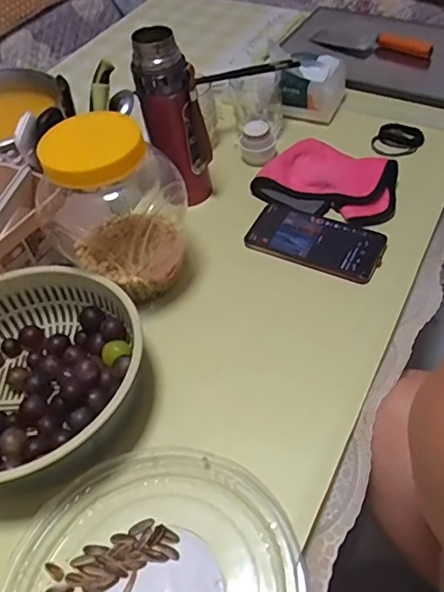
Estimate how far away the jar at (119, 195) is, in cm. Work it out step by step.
Edges: (134, 119), (134, 302)
Real span parallel to the image plane ~ 19.2 cm
Apparent span = 302 - 119 = 183 px
Focal length ~ 530 px
Depth = focal length * real span / apparent span = 530 * 19.2 / 183 = 55.6 cm
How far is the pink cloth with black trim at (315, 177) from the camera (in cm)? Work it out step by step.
Edges: (256, 174), (395, 209)
Real span parallel to the image plane ~ 19.1 cm
Apparent span = sqrt((395 - 256)**2 + (209 - 174)**2) = 143 px
Depth = focal length * real span / apparent span = 530 * 19.1 / 143 = 70.8 cm
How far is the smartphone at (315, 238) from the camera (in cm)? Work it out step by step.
Edges: (254, 222), (381, 262)
Real span parallel to the image plane ~ 16.4 cm
Apparent span = sqrt((381 - 254)**2 + (262 - 222)**2) = 133 px
Depth = focal length * real span / apparent span = 530 * 16.4 / 133 = 65.4 cm
